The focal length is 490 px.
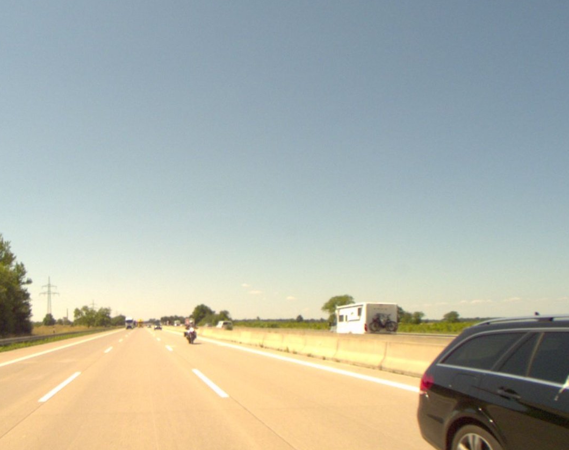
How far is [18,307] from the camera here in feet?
158

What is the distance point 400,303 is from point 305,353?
14539 mm

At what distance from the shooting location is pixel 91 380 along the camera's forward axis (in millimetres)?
12652

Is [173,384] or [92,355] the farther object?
[92,355]

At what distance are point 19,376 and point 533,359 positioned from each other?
13.8 metres

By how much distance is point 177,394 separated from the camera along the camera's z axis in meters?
10.3

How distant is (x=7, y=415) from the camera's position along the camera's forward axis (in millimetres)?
7566

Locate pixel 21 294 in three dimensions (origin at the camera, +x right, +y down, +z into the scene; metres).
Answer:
(-29.08, 6.82, 49.29)

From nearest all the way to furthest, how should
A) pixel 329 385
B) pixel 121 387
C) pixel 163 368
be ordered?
pixel 121 387 → pixel 329 385 → pixel 163 368

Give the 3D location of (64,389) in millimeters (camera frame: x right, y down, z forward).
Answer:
(-5437, 3982, 10965)

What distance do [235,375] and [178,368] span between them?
292 centimetres

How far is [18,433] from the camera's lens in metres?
6.33

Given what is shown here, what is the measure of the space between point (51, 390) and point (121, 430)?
5426 mm

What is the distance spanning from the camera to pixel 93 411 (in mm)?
8228

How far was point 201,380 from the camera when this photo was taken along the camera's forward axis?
12.8 meters

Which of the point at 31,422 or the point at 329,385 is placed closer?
the point at 31,422

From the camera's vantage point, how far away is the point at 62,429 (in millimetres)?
6670

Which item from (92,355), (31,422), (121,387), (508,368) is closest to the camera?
(508,368)

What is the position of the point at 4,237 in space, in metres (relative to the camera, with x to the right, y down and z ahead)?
(-31.80, 0.45, 50.93)

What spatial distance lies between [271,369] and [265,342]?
40.2 feet

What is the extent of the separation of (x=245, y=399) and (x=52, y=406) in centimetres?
400

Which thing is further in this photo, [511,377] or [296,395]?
[296,395]

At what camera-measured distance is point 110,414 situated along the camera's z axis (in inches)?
313
